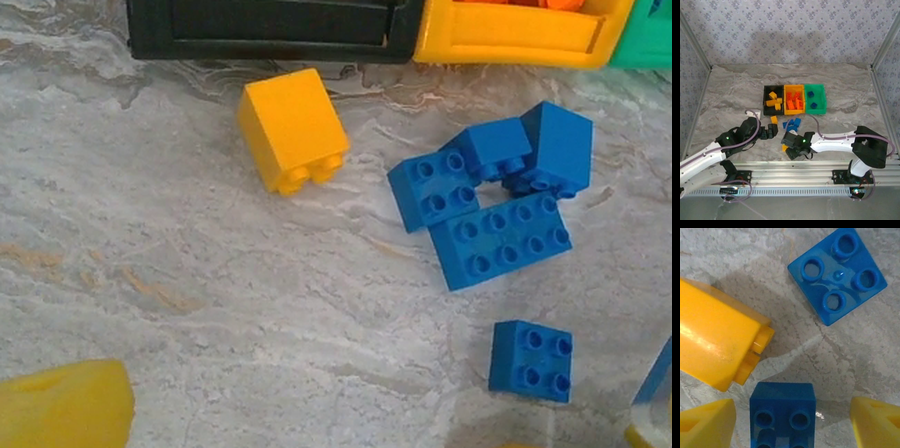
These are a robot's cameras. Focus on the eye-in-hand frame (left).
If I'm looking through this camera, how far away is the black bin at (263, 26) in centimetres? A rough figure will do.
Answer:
The depth is 22 cm.
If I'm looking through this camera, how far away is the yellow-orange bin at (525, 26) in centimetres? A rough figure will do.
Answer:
The depth is 27 cm.
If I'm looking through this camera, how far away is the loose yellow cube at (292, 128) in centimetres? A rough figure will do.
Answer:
The depth is 22 cm.
